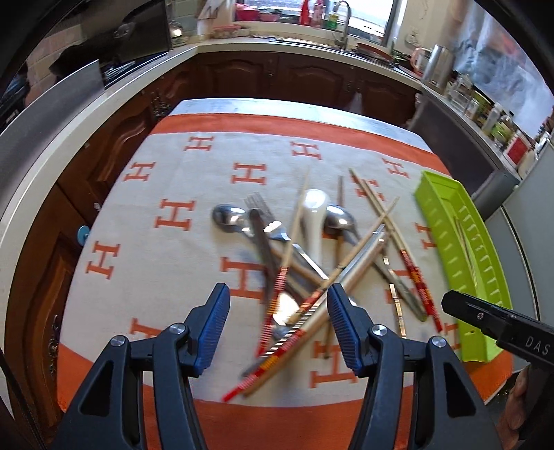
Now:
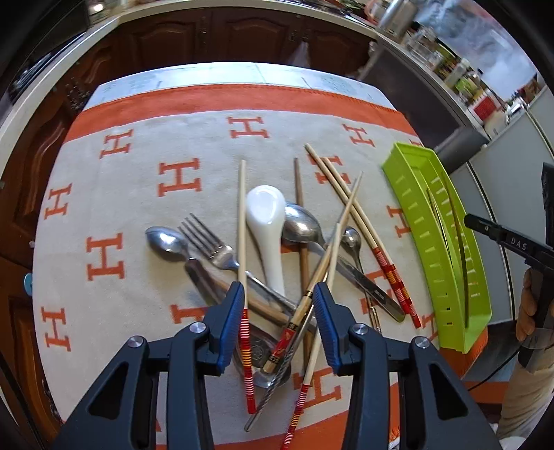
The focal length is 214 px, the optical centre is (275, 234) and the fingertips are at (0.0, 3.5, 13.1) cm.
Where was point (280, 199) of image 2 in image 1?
[326, 198]
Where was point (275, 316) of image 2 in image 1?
[309, 276]
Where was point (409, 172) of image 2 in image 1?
[434, 194]
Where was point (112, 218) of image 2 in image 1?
[188, 190]
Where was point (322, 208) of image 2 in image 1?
[358, 214]
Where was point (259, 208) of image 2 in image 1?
[309, 201]
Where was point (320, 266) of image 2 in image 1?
[352, 252]
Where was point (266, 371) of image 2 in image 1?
[291, 322]
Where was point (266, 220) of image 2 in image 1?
[312, 209]
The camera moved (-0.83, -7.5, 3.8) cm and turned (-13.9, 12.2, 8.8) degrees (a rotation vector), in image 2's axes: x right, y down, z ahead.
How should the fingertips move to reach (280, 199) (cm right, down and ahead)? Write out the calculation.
In image 1: (326, 198)
Lens distortion: small
With the camera's turn undone = (326, 198) rotated by (13.9, -12.2, -8.8) degrees = (271, 138)
Shift in y = 138 - 199 = -61 px
Pixels from centre = 138 - 234 = -96 px
Depth = (focal length * move down - pixels from centre * move ahead) / shift = (214 * (-7.5) - (-96) * 3.8) / (-61) = (-1605 - (-364.8)) / (-61) = -1240.2 / (-61) = 20.3 cm
Right of the camera = (x - centre x) * depth / focal length = (280 - 275) * 20.3 / 214 = 0.5 cm
Down from the camera = (y - centre y) * depth / focal length = (199 - 234) * 20.3 / 214 = -3.3 cm
Offset = (right, down, depth) - fingertips = (0.5, -3.3, 20.3) - (0.0, 3.5, 13.1) = (0.5, -6.8, 7.2) cm
If I closed now, would that point be between the fingertips? no
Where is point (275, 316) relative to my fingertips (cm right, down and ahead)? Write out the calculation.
In image 1: (309, 276)
Lens distortion: small
With the camera's turn undone = (309, 276) rotated by (13.9, -12.2, -8.8) degrees = (265, 221)
Shift in y = 221 - 316 = -95 px
Pixels from centre = 221 - 234 = -13 px
Depth = (focal length * move down - pixels from centre * move ahead) / shift = (214 * (-7.5) - (-13) * 3.8) / (-95) = (-1605 - (-49.4)) / (-95) = -1555.6 / (-95) = 16.4 cm
Right of the camera ≈ 0.0 cm
Down from the camera ≈ 6.6 cm
Offset = (right, down, depth) - fingertips = (0.0, 6.6, 16.4) - (0.0, 3.5, 13.1) = (0.0, 3.1, 3.3) cm
If I closed now, would that point be between the fingertips? no
